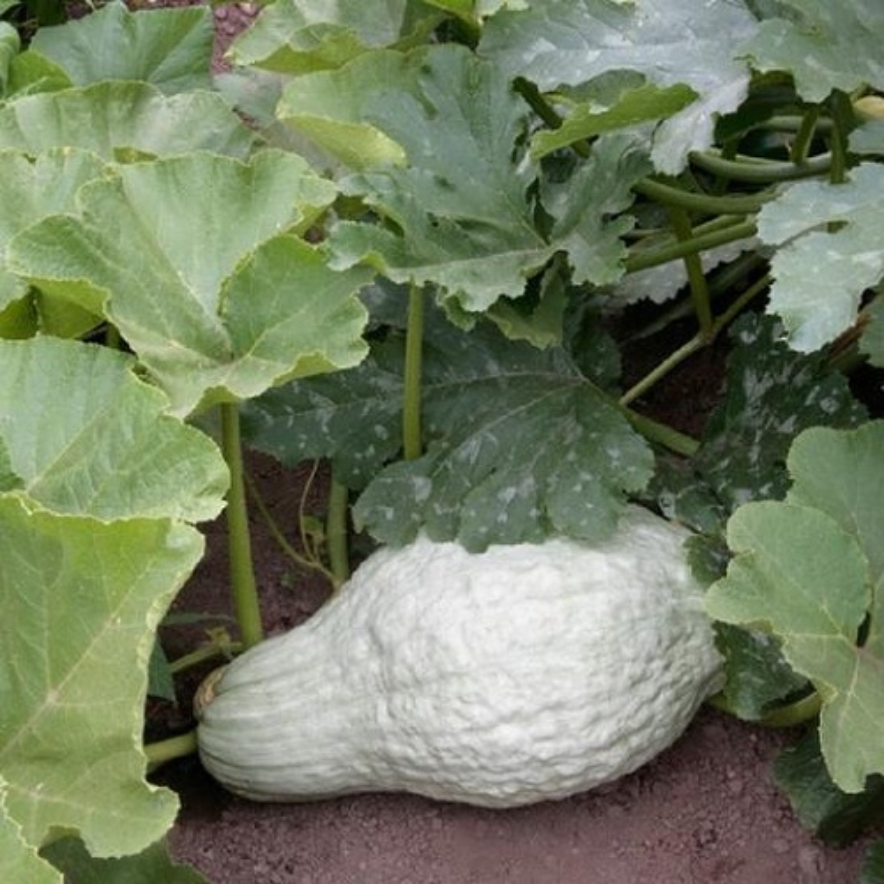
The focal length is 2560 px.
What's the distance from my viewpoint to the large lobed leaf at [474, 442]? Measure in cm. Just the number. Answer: 184.3
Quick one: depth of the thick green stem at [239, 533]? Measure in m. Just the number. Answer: 1.816
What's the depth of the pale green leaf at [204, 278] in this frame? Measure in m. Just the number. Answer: 1.720
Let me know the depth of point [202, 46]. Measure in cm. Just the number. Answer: 205.0
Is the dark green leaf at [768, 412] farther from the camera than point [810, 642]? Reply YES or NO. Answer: YES
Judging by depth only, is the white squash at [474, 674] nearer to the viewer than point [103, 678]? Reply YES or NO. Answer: NO
